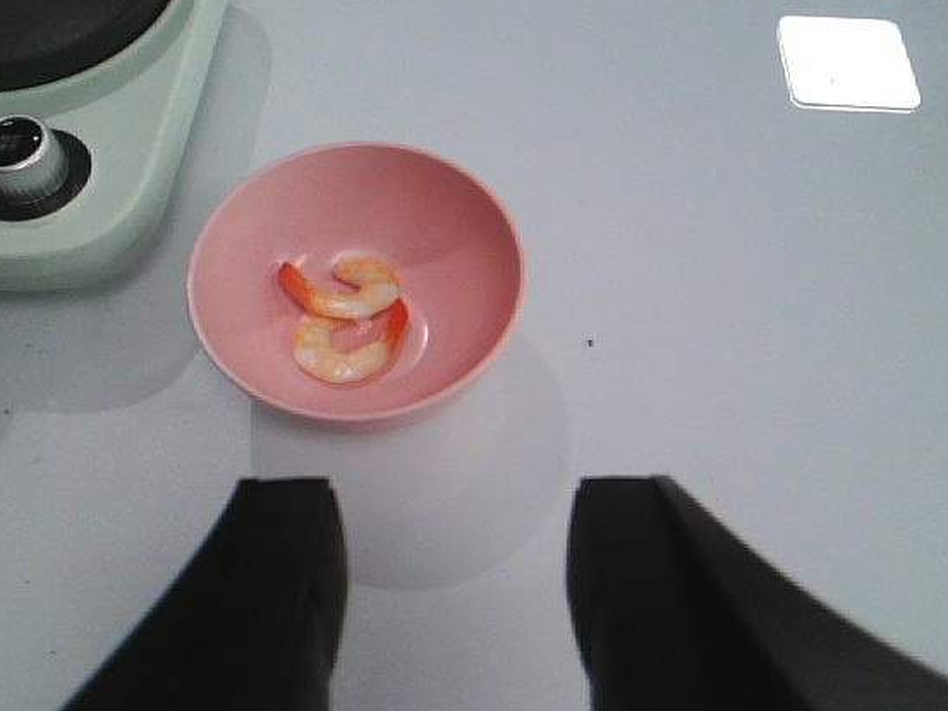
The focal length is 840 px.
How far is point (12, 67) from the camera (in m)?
0.38
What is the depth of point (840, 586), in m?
0.33
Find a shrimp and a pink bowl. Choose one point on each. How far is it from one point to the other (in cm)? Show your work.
Shrimp: at (335, 366), depth ≈ 36.6 cm
Pink bowl: at (397, 203), depth ≈ 38.3 cm
Offset in the image plane ≈ 7.7 cm
Depth offset = 38.3 - 36.6 = 1.7 cm
Total distance = sqrt(offset in the image plane^2 + depth offset^2) = sqrt(7.7^2 + 1.7^2) = 7.9 cm
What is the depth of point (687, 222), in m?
0.43
